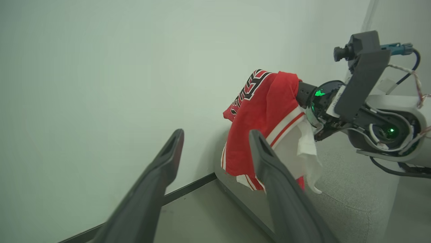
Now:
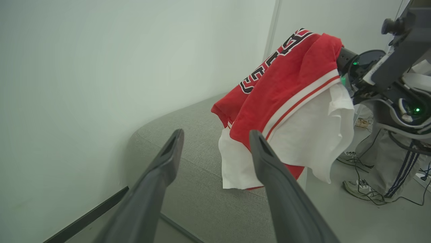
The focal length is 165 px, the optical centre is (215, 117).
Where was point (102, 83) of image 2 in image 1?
[212, 88]
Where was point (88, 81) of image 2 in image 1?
[204, 86]
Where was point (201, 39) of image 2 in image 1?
[288, 54]
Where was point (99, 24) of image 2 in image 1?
[217, 46]
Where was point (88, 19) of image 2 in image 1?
[212, 43]
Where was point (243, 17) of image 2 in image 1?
[332, 30]
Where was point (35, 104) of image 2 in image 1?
[174, 99]
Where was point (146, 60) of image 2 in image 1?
[242, 72]
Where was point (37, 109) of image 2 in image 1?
[175, 102]
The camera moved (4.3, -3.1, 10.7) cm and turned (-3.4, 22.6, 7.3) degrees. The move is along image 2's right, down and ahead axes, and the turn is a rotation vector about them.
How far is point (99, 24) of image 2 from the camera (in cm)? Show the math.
Same point in image 1: (217, 46)
Lens distortion: too large to triangulate
Depth by eye ≈ 36.9 cm
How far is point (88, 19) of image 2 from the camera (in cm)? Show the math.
Same point in image 1: (212, 43)
Lens distortion: too large to triangulate
Depth by eye ≈ 34.8 cm
